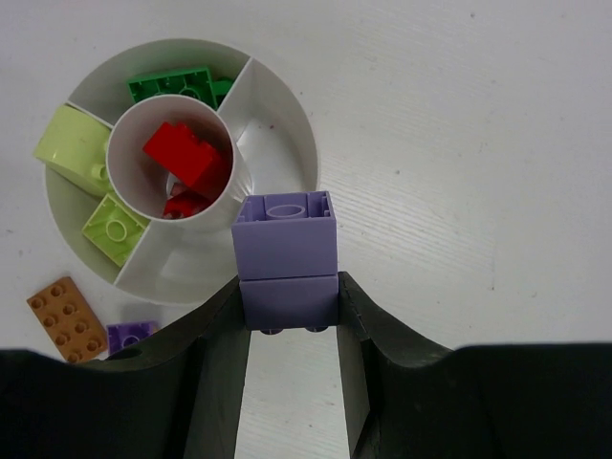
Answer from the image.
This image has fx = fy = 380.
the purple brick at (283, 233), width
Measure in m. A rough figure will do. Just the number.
0.03
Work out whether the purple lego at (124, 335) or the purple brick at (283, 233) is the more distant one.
purple lego
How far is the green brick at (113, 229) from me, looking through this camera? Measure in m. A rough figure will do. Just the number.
0.22
